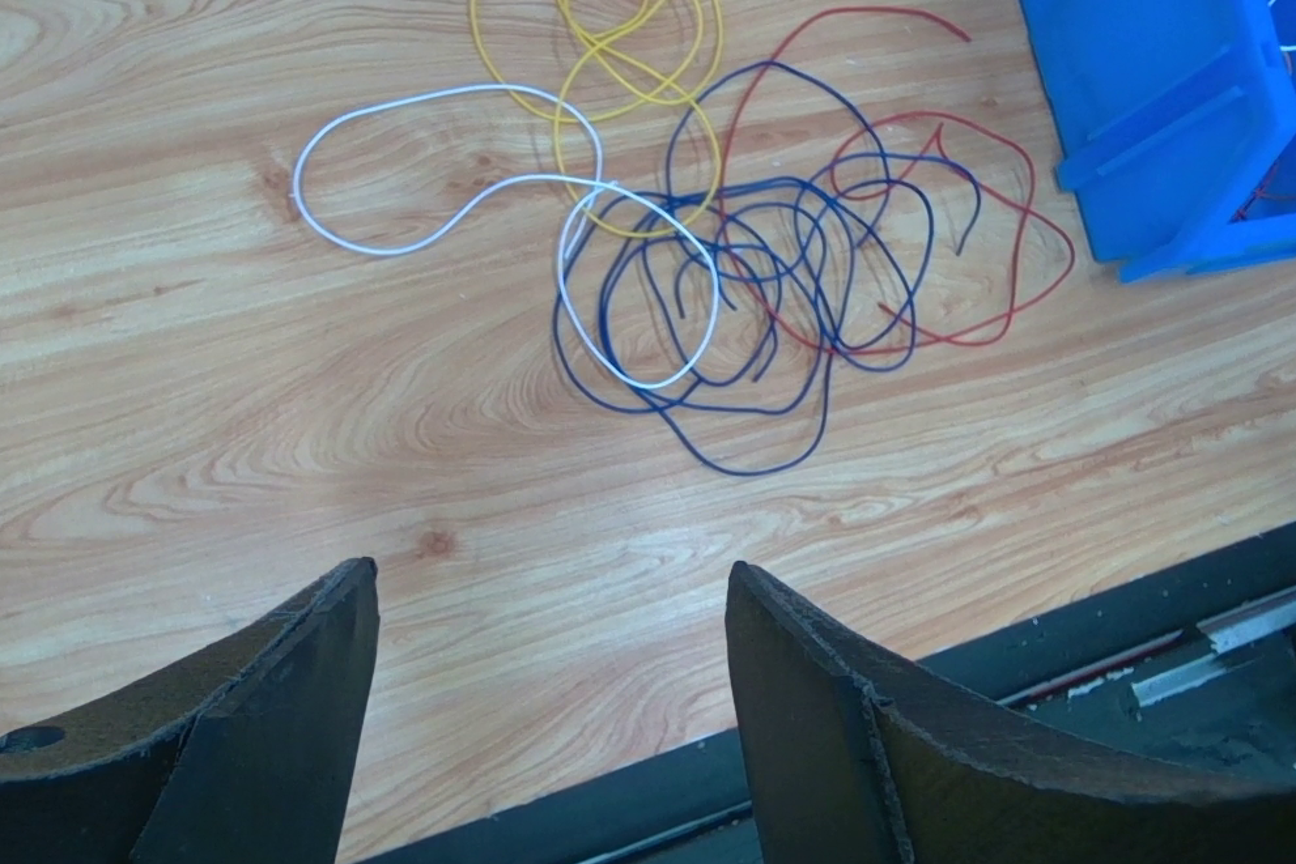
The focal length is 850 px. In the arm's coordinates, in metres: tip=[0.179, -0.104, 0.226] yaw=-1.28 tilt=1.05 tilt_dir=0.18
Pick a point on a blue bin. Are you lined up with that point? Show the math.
Blue bin: at (1198, 113)
Going straight down, the gripper lands at: (462, 603)
Offset right in the image ~ 0.307 m
Offset up in the image ~ 0.213 m
Image right, in the arm's axes = (cos(yaw), sin(yaw)) = (cos(-1.28), sin(-1.28)) = (0.287, -0.958)
Image up, in the arm's axes = (-sin(yaw), cos(yaw)) = (0.958, 0.287)
Move = offset right * image right + offset up * image up = 0.307 * (0.287, -0.958) + 0.213 * (0.958, 0.287) = (0.292, -0.233) m
Target = tip + move = (0.179, -0.104) + (0.292, -0.233) = (0.471, -0.337) m
Distance to move = sqrt(0.292**2 + (-0.233)**2) = 0.374 m
Lined up (within 0.02 m)? 0.374 >= 0.02, so no
